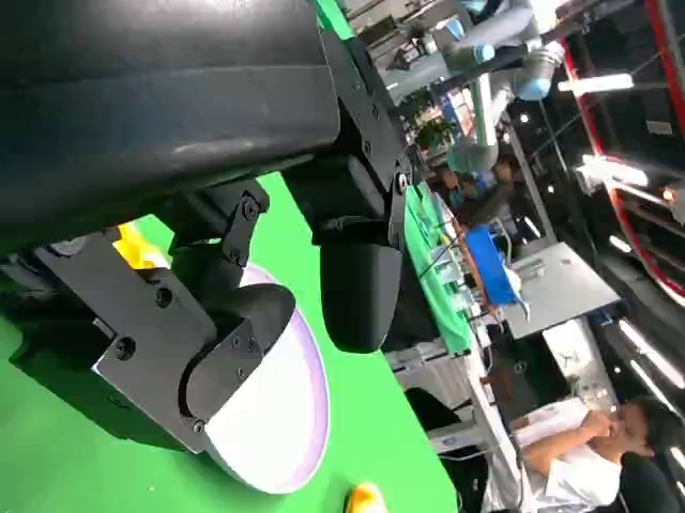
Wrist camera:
- the point at (566, 335) camera distance: 4.10 metres
- Euclidean distance the point at (467, 275) to the point at (338, 494): 0.92 metres
- the point at (314, 470) camera range: 0.36 metres
- camera range to the point at (551, 274): 1.75 metres
- measured depth of the point at (656, 173): 3.78 metres
- d(the point at (551, 274), the point at (602, 255)): 3.97 metres
- the point at (467, 275) depth value: 1.25 metres
- farther target (the point at (602, 255), the point at (338, 494)): The point at (602, 255)
